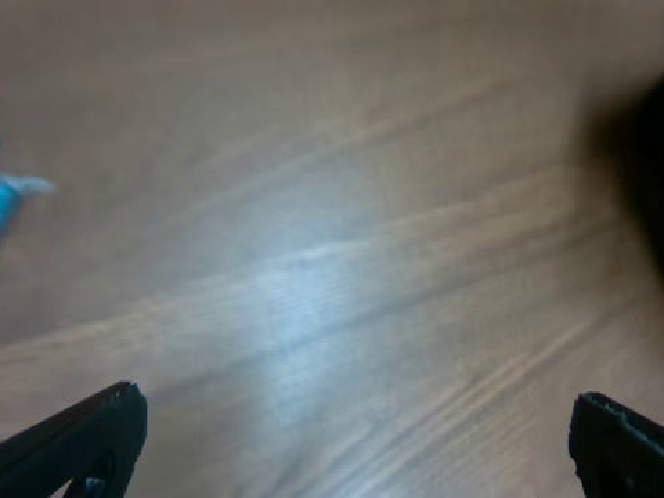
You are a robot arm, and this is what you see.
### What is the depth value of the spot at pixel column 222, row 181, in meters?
That's 0.419 meters.

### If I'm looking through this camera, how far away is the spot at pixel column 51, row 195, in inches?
Its depth is about 15.4 inches.

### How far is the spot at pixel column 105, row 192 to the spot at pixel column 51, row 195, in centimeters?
I get 4.1 centimeters.

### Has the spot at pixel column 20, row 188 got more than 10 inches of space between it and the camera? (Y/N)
Y.

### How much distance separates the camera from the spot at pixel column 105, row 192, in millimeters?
Depth: 398 millimeters.

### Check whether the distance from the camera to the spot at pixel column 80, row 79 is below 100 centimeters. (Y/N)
Y.

